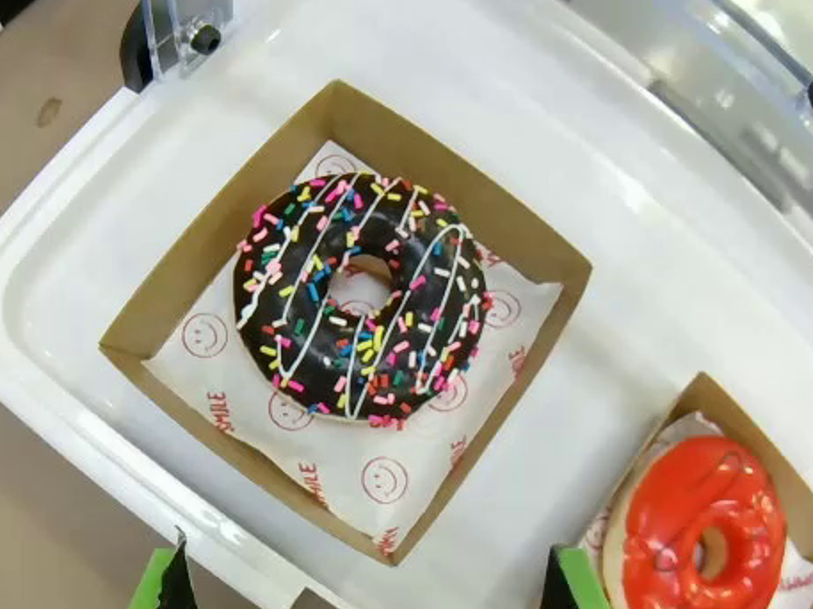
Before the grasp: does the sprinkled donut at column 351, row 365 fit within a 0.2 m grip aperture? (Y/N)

Y.

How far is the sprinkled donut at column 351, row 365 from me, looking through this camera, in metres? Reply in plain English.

Around 0.215 m.

